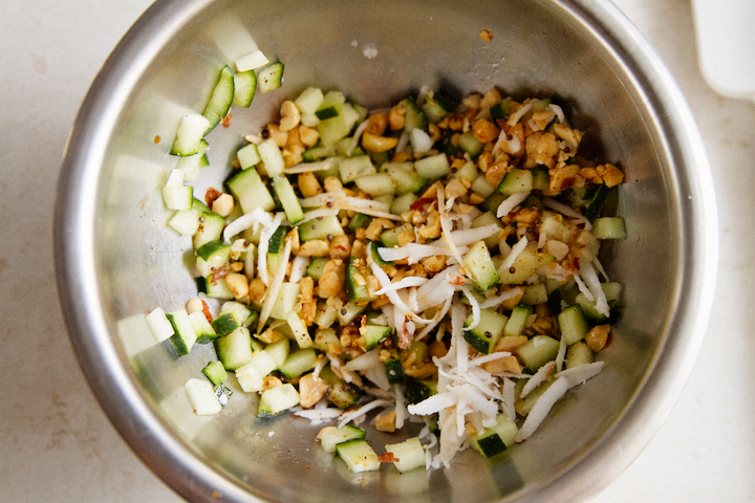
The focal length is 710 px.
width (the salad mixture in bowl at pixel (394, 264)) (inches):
5
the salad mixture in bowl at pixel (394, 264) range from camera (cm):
21
